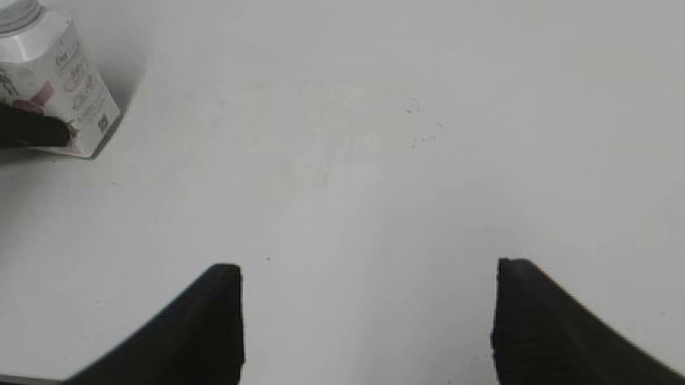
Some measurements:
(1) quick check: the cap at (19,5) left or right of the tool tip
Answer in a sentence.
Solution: From the hand's current position, the cap at (19,5) is to the left.
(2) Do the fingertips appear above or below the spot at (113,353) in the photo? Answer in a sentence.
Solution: The fingertips appear above the spot at (113,353) in the photo.
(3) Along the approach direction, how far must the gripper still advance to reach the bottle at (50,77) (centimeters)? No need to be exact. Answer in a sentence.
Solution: Counting only the direction the gripper points, the bottle at (50,77) is ahead of the jaw tips by 29cm.
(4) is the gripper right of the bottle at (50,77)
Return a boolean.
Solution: true
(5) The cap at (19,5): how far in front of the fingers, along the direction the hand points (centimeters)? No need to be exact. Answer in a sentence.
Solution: Only counting the approach direction, the cap at (19,5) is forward of the fingertip plane by 29cm.
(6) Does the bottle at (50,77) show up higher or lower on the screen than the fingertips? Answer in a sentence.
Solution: The bottle at (50,77) is higher in the photo.
